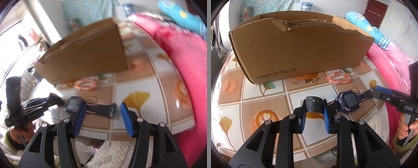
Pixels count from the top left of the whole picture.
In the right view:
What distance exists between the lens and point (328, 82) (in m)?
0.17

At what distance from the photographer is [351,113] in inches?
5.31

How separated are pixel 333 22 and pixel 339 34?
0.24 m

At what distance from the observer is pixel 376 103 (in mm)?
161

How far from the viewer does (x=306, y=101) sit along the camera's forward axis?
103 millimetres

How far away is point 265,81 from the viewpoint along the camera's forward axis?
0.434 feet

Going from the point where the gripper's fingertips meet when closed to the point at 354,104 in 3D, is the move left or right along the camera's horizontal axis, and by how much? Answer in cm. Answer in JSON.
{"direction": "right", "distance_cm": 7.3}

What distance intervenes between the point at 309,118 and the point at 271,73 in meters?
0.10

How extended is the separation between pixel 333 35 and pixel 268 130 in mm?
147

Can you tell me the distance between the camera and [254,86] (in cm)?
12.5

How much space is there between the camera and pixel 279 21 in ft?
0.20

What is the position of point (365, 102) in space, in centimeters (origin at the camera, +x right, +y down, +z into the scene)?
(11.8, 4.8, 15.6)

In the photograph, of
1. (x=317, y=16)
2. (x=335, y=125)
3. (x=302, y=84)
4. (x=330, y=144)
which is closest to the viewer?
(x=335, y=125)

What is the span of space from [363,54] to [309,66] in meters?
0.16

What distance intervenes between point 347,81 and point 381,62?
0.904ft

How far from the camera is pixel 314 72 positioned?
172 mm

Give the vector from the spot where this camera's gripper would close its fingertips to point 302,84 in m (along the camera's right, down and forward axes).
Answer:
(-0.024, -0.029, 0.022)

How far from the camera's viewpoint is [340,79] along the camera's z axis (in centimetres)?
18.2

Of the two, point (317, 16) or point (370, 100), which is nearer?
point (370, 100)

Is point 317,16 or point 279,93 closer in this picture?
point 279,93

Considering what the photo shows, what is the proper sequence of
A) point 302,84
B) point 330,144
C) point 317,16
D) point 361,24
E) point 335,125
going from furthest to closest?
point 361,24
point 317,16
point 302,84
point 330,144
point 335,125

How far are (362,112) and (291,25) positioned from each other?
0.637ft

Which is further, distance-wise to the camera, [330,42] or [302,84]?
[302,84]

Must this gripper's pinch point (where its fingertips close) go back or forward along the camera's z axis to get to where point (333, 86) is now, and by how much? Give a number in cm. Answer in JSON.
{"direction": "forward", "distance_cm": 3.4}

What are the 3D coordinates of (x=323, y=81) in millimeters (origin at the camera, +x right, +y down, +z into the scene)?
(19, -2, 168)

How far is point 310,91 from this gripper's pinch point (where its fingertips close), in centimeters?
2.6

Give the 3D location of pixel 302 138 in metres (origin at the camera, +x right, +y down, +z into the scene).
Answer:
(-0.019, 0.083, 0.095)
